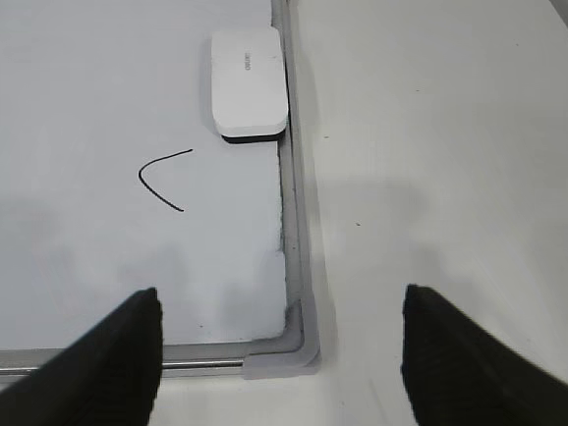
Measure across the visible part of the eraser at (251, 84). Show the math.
True size ≈ 6.1 cm
Endpoints: (211, 88), (285, 82)
Size in pixels = sqrt((285 - 211)^2 + (88 - 82)^2) = 74 px
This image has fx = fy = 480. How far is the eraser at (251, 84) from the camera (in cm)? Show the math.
Depth = focal length * true size / size in pixels = 480 * 6.1 / 74 = 39.6 cm
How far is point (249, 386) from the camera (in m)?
0.299
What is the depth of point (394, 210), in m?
0.377
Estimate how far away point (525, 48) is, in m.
0.494
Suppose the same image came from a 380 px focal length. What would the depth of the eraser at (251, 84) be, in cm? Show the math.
Depth = focal length * true size / size in pixels = 380 * 6.1 / 74 = 31.3 cm
